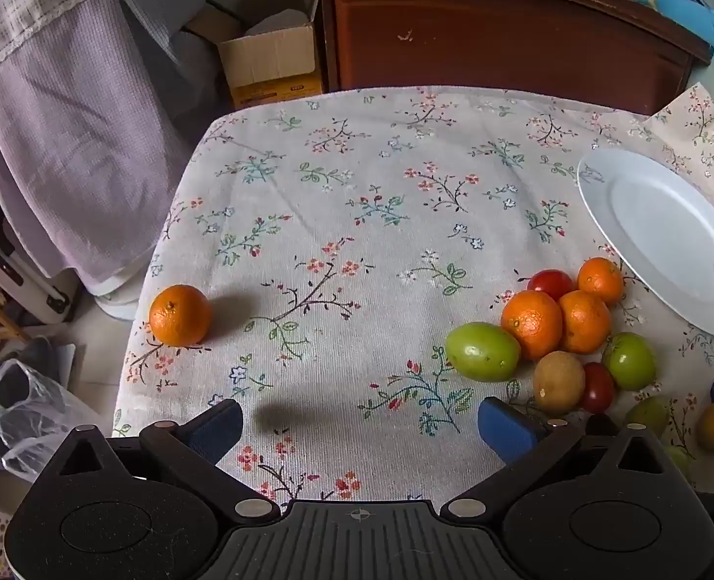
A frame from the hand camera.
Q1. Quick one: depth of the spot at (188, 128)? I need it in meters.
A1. From the lens, the spot at (188, 128) is about 0.423 m away.

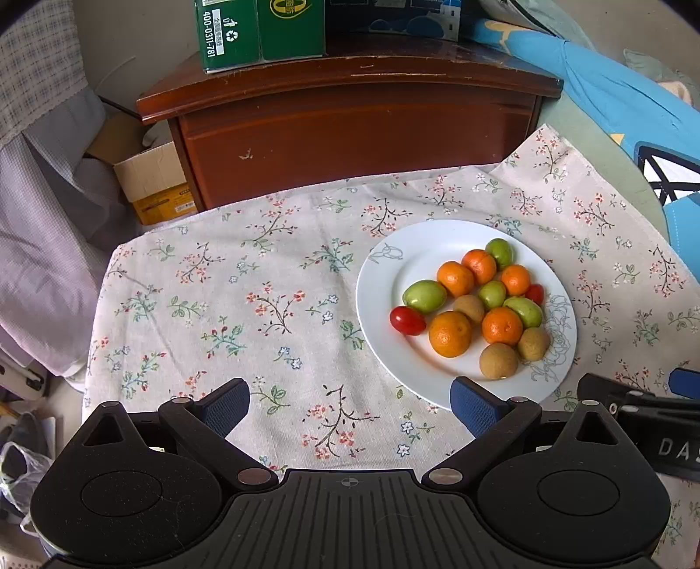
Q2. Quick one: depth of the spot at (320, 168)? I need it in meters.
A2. From the lens, the spot at (320, 168) is about 0.352 m away.

